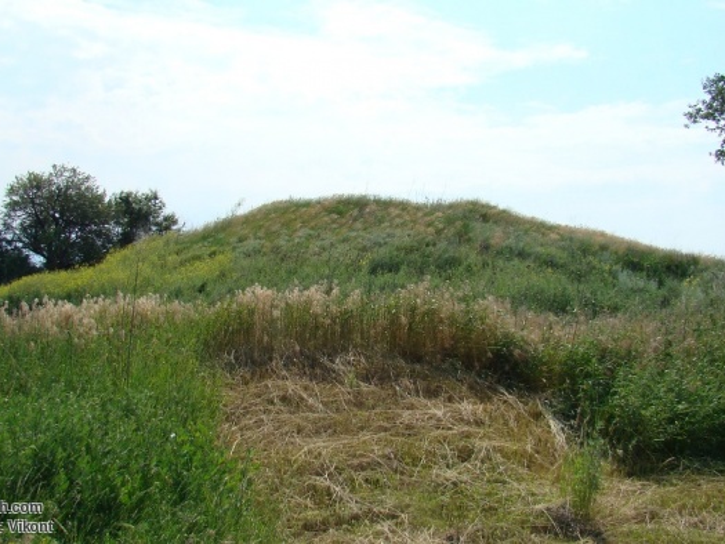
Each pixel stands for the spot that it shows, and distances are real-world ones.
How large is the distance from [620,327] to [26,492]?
23.8ft

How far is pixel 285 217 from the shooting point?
24.5 meters

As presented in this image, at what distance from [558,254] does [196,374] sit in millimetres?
13628

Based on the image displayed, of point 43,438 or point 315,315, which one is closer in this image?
point 43,438

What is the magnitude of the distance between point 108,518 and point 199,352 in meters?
3.85

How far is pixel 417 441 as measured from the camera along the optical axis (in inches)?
265

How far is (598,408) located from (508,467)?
1745 mm

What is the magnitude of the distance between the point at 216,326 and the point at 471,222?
14175 mm

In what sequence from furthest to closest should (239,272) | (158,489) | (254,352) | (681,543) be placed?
(239,272)
(254,352)
(681,543)
(158,489)

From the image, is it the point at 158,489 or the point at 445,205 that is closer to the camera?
the point at 158,489

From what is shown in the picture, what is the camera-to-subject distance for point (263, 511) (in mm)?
5173

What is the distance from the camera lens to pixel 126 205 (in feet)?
122

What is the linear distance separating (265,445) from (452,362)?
2.84m

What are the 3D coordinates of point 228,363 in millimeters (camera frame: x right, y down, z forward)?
(-1493, 1023, 8071)

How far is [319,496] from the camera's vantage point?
18.8ft

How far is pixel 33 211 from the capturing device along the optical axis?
32.4 meters

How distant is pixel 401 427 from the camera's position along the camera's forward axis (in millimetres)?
7027

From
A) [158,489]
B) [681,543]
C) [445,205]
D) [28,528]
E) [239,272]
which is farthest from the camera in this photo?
[445,205]

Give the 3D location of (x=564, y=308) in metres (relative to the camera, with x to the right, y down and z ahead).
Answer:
(3.63, 0.66, 13.15)

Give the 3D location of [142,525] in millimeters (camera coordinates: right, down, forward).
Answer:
(-1221, 1409, 4020)

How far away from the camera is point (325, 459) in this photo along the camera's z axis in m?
6.21

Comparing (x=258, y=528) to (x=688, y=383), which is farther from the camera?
(x=688, y=383)

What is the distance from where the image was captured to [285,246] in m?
20.6
